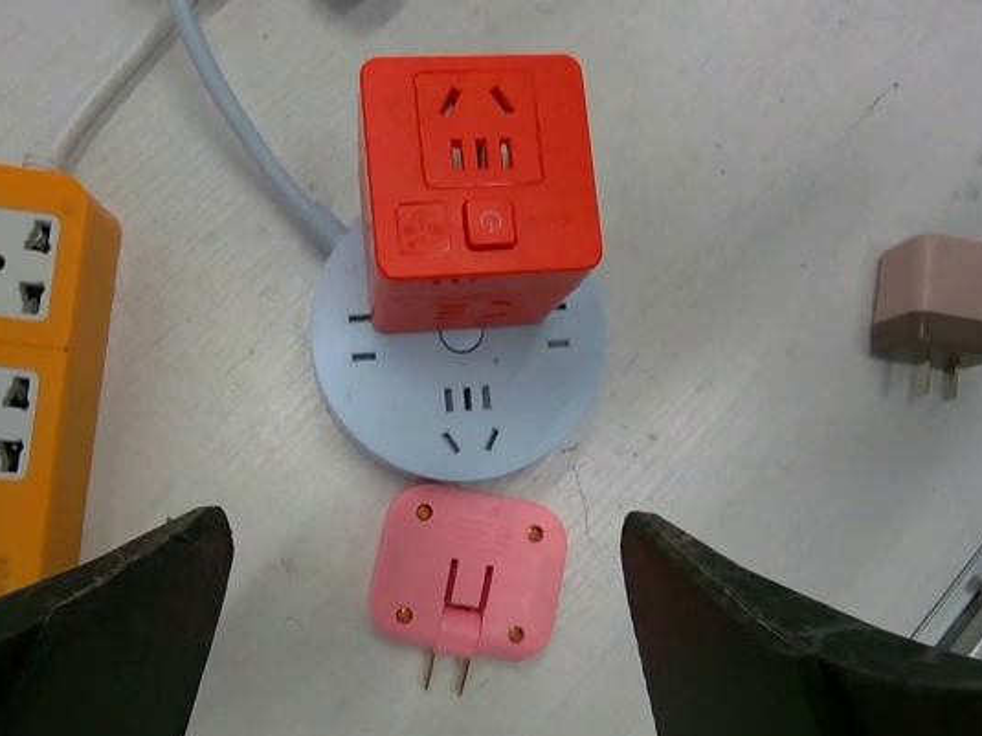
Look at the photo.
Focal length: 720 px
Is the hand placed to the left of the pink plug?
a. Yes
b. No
a
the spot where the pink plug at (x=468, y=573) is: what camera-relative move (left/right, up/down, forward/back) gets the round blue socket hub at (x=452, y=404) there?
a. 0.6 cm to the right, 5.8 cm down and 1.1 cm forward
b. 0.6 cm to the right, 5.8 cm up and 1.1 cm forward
a
